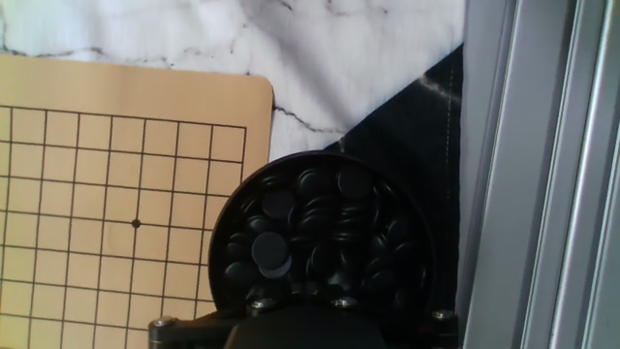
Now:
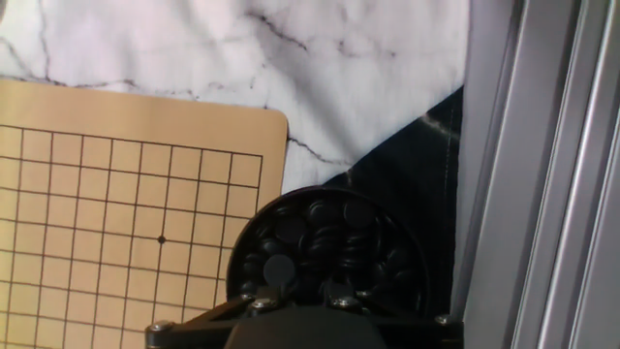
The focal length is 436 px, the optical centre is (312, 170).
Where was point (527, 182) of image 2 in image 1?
[535, 147]
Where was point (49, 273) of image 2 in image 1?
[12, 265]
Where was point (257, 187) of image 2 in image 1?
[241, 162]
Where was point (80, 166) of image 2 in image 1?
[44, 144]
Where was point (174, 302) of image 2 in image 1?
[153, 293]
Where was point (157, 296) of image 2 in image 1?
[133, 286]
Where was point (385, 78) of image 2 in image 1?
[377, 37]
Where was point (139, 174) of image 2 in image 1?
[110, 152]
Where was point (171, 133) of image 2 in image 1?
[144, 104]
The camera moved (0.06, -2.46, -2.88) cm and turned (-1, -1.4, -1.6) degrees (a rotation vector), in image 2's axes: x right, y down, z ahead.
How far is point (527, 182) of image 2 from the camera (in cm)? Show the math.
Match in image 1: (535, 147)
Lens distortion: small
Without the rotation = (535, 147) rotated by (1, 1.4, 1.6) degrees = (550, 145)
Parallax in y = 145 - 182 = -37 px
Pixels from centre = 145 - 170 = -25 px
Depth = (focal length · move down - pixels from centre · move ahead) / parallax = (436 · (-2.46) - (-25) · (-2.88)) / (-37) = (-1072.56 - 72) / (-37) = -1144.56 / (-37) = 30.9 cm
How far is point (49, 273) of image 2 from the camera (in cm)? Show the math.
Match in image 1: (12, 265)
Lens distortion: small
Without the rotation = (12, 265) rotated by (1, 1.4, 1.6) degrees = (26, 247)
Parallax in y = 247 - 273 = -26 px
Pixels from centre = 247 - 170 = 77 px
Depth = (focal length · move down - pixels from centre · move ahead) / parallax = (436 · (-2.46) - 77 · (-2.88)) / (-26) = (-1072.56 - (-221.76)) / (-26) = -850.8 / (-26) = 32.7 cm
